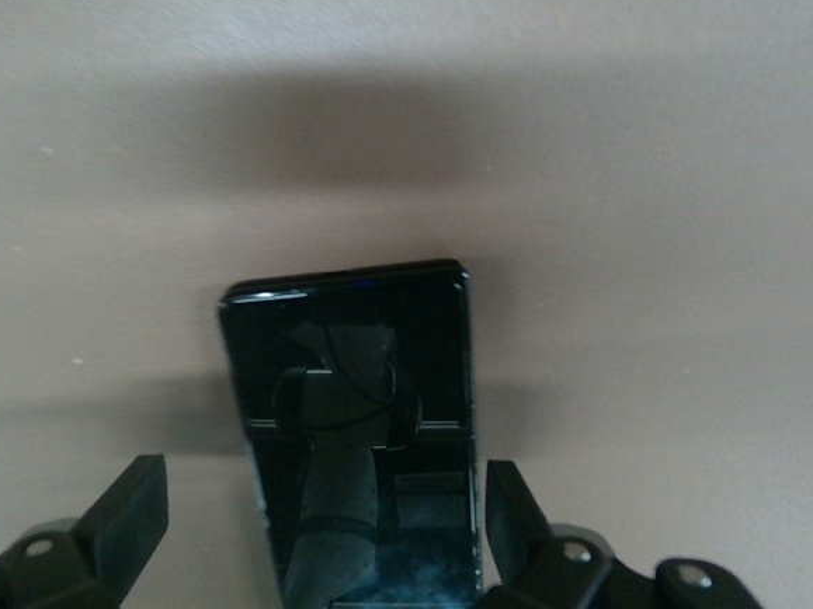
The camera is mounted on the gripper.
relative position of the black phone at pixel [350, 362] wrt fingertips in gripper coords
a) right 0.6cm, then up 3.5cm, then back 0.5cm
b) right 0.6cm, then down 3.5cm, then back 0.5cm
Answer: a
